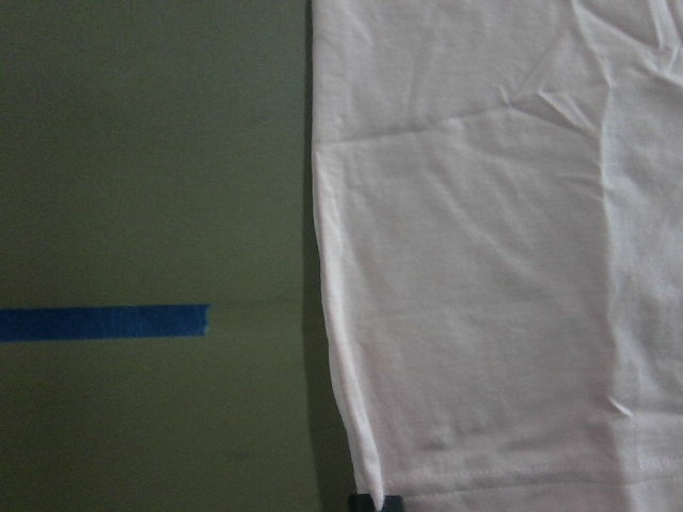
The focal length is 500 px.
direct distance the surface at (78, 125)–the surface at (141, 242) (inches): 1.7
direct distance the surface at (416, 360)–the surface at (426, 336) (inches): 0.3
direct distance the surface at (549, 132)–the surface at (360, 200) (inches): 2.9
